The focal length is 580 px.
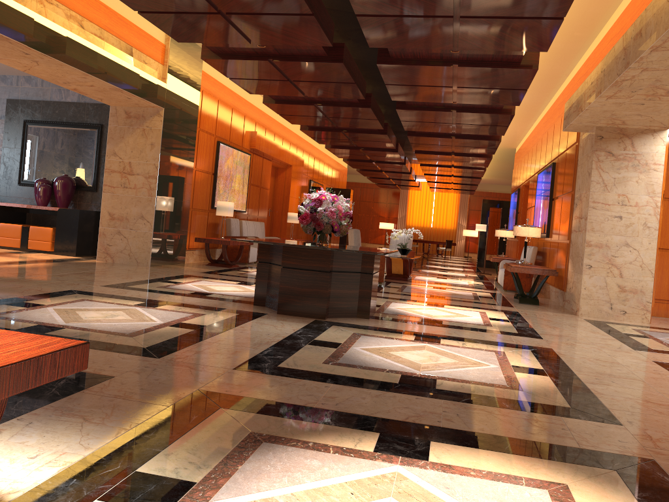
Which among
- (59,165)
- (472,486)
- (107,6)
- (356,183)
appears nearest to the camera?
(472,486)

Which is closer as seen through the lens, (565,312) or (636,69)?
(636,69)

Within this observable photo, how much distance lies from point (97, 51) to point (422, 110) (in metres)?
5.67

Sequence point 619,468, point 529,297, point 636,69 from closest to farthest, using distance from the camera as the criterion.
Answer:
point 619,468
point 636,69
point 529,297

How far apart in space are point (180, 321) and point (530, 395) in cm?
298

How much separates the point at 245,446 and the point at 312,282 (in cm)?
355

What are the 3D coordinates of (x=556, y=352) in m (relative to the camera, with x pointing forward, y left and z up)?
(5.25, -2.01, -1.13)

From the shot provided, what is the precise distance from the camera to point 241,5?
634 cm

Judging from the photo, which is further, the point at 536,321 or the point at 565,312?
the point at 565,312

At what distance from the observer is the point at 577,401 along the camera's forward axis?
11.9 ft

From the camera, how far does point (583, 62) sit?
31.6 ft

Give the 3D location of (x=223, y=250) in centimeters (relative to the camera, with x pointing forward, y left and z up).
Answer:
(1101, 211, -43)

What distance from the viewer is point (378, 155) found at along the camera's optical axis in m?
17.6

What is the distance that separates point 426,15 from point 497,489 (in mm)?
5175

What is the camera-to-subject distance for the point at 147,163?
1001 cm

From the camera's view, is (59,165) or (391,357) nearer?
(391,357)

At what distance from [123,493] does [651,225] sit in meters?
8.11

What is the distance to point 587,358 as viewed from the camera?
5.10m

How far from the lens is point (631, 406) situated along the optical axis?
3624 mm

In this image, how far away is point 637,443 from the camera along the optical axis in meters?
2.92

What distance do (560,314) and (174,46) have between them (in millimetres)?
7701

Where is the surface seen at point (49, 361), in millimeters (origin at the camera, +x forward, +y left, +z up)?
(1582, 779, -366)

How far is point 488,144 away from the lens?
13963mm
